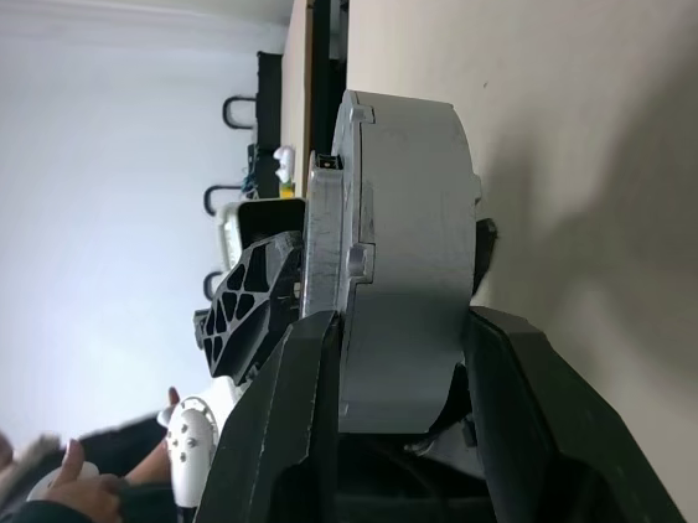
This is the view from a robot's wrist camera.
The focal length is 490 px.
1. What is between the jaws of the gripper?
A grey, rounded casing that looks like a machine part is between the jaws.
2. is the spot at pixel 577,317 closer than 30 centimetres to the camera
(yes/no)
yes
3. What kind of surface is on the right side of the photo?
It is a plain, pale beige surface with shadows on it.
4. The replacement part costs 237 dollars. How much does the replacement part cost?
The replacement part costs 237 dollars.
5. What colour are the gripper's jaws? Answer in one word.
Black
